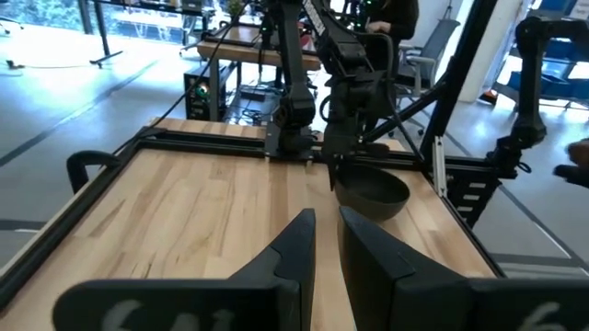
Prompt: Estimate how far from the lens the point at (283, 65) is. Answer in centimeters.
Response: 69.7 cm

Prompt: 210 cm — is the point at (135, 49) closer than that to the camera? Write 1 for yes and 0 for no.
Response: 0

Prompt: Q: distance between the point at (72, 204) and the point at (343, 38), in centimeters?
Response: 57.0 cm

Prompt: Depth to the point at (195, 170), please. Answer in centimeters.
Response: 68.2 cm

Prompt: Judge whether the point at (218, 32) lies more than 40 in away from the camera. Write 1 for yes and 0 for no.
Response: 1

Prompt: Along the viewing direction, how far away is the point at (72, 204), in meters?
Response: 0.516 m

